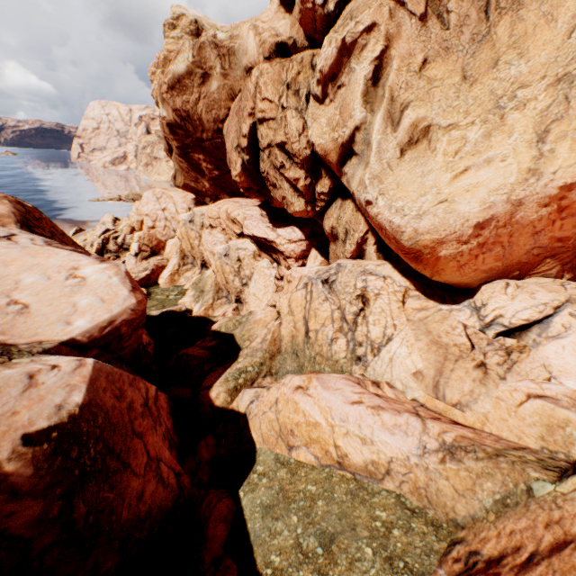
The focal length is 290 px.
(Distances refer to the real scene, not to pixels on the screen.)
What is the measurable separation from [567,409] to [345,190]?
13.6 meters

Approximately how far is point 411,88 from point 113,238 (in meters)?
42.2

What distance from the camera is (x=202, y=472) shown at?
447 inches

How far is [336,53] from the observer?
12.7m

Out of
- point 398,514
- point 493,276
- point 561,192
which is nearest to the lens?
point 398,514

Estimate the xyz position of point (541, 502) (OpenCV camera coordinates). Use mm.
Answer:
(5378, 4556, 6113)

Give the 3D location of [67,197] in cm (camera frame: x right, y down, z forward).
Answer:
(-5821, -2393, 7619)

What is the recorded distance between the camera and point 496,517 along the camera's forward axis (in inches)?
265

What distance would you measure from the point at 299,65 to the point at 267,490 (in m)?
21.3

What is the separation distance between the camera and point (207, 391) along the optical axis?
14805 mm

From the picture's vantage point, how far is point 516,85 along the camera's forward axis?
11.8 m

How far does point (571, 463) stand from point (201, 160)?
33517 mm

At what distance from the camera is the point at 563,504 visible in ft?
18.8

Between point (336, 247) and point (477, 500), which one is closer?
point (477, 500)

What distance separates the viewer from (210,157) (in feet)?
98.3

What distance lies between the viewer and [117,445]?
7.78 meters

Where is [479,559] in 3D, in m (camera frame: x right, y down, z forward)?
(4.02, 5.70, 6.05)

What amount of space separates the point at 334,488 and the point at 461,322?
26.6ft

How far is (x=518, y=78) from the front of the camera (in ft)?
39.0

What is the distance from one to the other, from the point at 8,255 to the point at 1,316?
3158 millimetres

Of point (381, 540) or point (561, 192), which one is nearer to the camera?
point (381, 540)

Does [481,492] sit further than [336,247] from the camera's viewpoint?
No

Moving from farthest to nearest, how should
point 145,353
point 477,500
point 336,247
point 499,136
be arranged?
point 336,247, point 145,353, point 499,136, point 477,500
